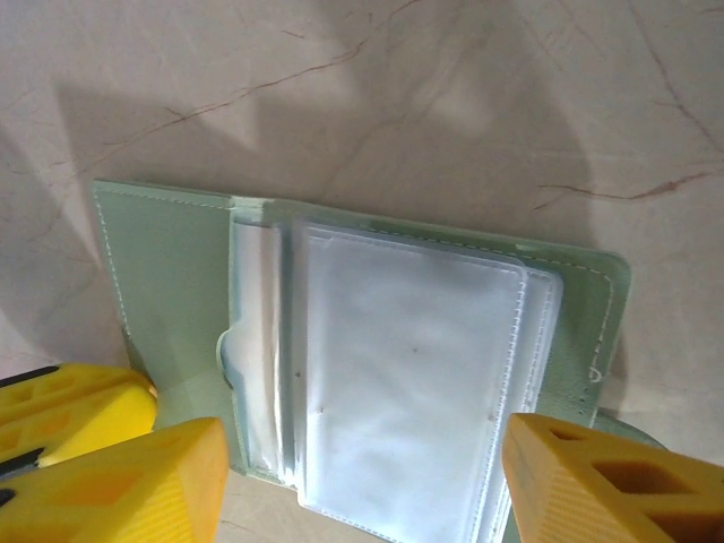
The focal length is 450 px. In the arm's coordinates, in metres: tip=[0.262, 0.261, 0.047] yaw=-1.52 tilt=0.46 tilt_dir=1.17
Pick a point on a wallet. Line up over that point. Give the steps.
Wallet: pixel (363, 351)
Where the gripper would land: (407, 379)
Gap right in the image ~ -0.013 m
Gap up in the image ~ 0.007 m
Image right, in the arm's axes = (cos(yaw), sin(yaw)) = (cos(-1.52), sin(-1.52)) = (0.051, -0.999)
Image up, in the arm's axes = (-sin(yaw), cos(yaw)) = (0.999, 0.051)
Move = gap right * image right + gap up * image up = -0.013 * (0.051, -0.999) + 0.007 * (0.999, 0.051) = (0.006, 0.013) m
New position = tip + move = (0.262, 0.261) + (0.006, 0.013) = (0.268, 0.274) m
Distance to move = sqrt(0.006**2 + 0.013**2) = 0.014 m
Already lined up (within 0.02 m)? 0.014 < 0.02, so yes
